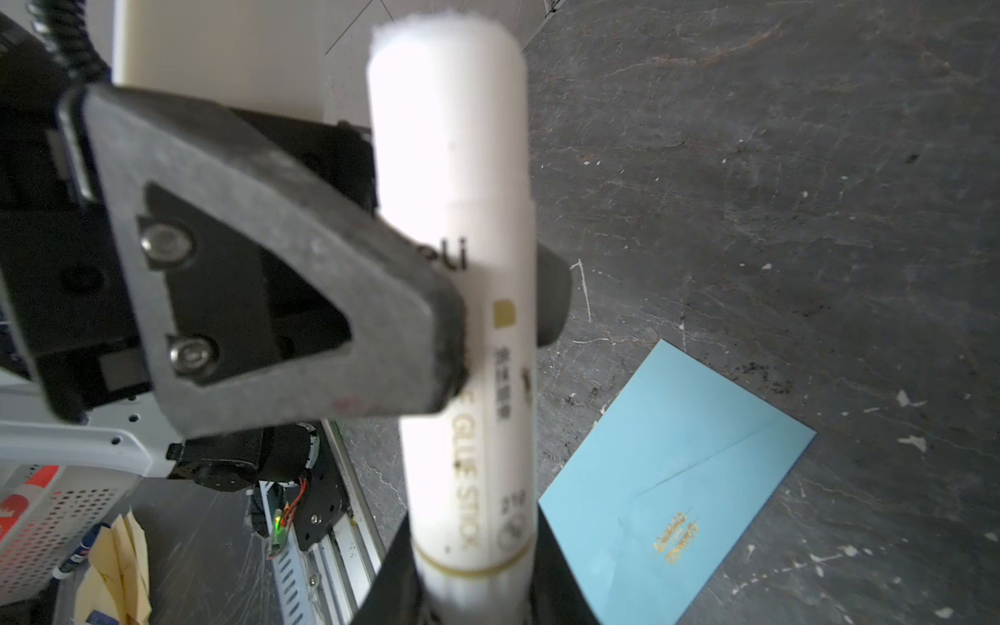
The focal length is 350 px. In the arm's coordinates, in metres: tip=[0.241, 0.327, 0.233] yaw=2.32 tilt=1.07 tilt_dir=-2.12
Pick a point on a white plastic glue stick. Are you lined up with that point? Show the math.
White plastic glue stick: pixel (446, 66)
Where the gripper would land, going straight down: (607, 525)
Gap right in the picture ≈ 0.035 m, ignoring height (the point only appears left of the landing spot because of the viewpoint)
Gap up in the picture ≈ 0.041 m
Picture right, in the arm's axes = (cos(yaw), sin(yaw)) = (cos(2.32), sin(2.32)) = (-0.681, 0.732)
Picture up, in the arm's axes = (-sin(yaw), cos(yaw)) = (-0.732, -0.681)
Move = gap right · picture right + gap up · picture up = 0.035 · (-0.681, 0.732) + 0.041 · (-0.732, -0.681) = (-0.054, -0.002) m
Goal = tip + move = (0.241, 0.327) + (-0.054, -0.002) = (0.187, 0.325) m
Distance to move = √((-0.054)² + (-0.002)²) = 0.054 m
Lined up (within 0.02 m)? 0.054 ≥ 0.02, so no
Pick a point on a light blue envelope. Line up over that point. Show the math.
Light blue envelope: pixel (689, 452)
Where the gripper would land, going straight down: (607, 525)
Gap right in the picture ≈ 0.067 m
Gap up in the picture ≈ 0.043 m
Picture right, in the arm's axes = (cos(yaw), sin(yaw)) = (cos(2.32), sin(2.32)) = (-0.681, 0.732)
Picture up, in the arm's axes = (-sin(yaw), cos(yaw)) = (-0.732, -0.681)
Move = gap right · picture right + gap up · picture up = 0.067 · (-0.681, 0.732) + 0.043 · (-0.732, -0.681) = (-0.077, 0.020) m
Goal = tip + move = (0.241, 0.327) + (-0.077, 0.020) = (0.164, 0.347) m
Distance to move = √((-0.077)² + 0.020²) = 0.080 m
Lined up before the move (within 0.02 m)? 0.080 ≥ 0.02, so no
